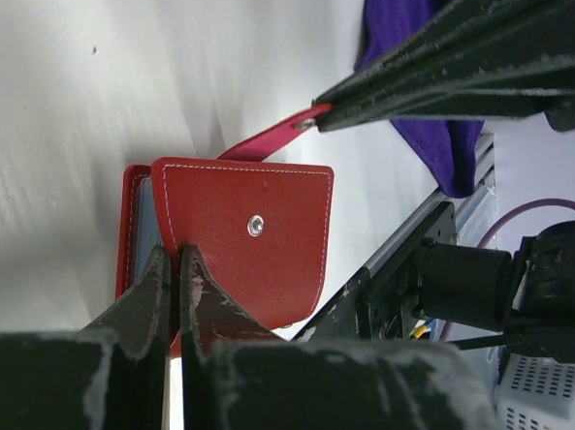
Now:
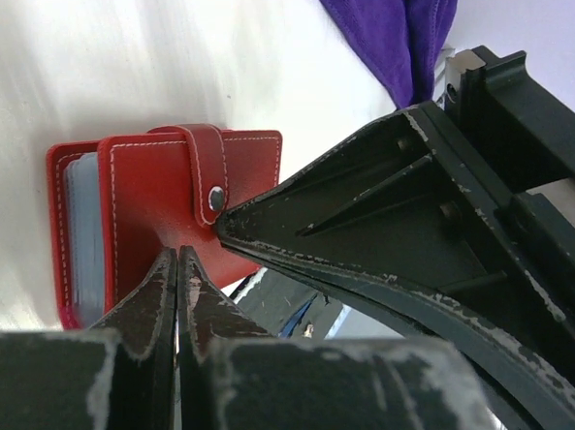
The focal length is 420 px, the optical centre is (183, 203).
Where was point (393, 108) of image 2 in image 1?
[436, 184]
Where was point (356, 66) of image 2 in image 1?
[397, 142]
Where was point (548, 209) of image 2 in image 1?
out of view
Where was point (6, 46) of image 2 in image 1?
[106, 102]
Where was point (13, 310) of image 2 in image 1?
hidden
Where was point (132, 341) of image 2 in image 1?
on the gripper
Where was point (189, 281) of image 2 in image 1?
on the gripper
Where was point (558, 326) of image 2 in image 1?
out of view
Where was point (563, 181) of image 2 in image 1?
out of view
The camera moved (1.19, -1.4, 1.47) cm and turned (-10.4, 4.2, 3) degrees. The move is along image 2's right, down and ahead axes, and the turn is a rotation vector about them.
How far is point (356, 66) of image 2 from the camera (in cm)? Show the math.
Match in image 1: (397, 142)
Lens distortion: small
Without the rotation = (397, 142) rotated by (10.4, -4.2, -3) degrees = (363, 54)
Shift in y = 54 - 66 = -12 px
Pixels from centre = 54 - 203 = -149 px
Depth = (focal length * move down - pixels from centre * move ahead) / shift = (420 * (-1.4) - (-149) * 1.47) / (-12) = (-588 - (-219.03)) / (-12) = -368.97 / (-12) = 30.7 cm
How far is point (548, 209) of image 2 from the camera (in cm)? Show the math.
Match in image 1: out of view, so can't triangulate
Estimated depth: about 9.2 cm
